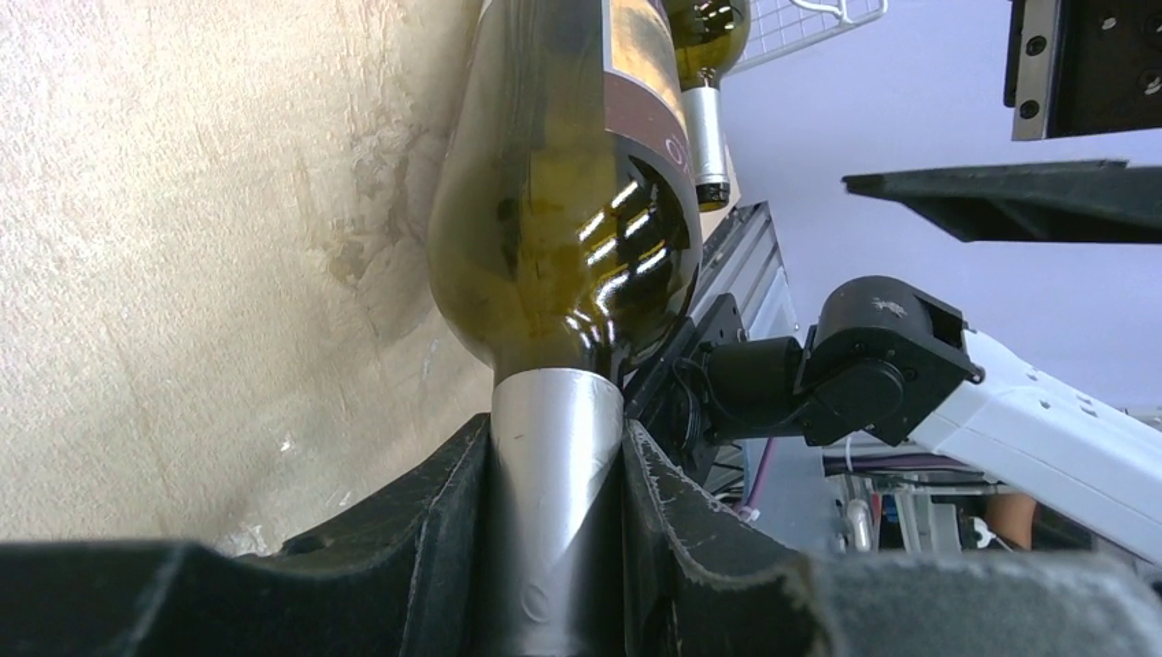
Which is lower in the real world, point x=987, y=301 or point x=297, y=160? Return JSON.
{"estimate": "point x=297, y=160"}
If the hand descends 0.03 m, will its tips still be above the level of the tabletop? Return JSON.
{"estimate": true}
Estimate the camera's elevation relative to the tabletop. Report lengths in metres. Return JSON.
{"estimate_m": 0.160}
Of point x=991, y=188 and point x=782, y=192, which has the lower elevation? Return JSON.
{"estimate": "point x=782, y=192"}
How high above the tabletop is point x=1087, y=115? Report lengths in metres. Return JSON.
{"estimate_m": 0.204}
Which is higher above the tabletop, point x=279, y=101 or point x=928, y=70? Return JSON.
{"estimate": "point x=928, y=70"}
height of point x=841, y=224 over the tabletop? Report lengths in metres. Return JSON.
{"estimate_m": 0.070}
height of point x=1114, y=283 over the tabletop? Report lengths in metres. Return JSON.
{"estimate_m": 0.277}
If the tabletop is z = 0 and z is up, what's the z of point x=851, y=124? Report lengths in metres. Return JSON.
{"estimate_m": 0.097}
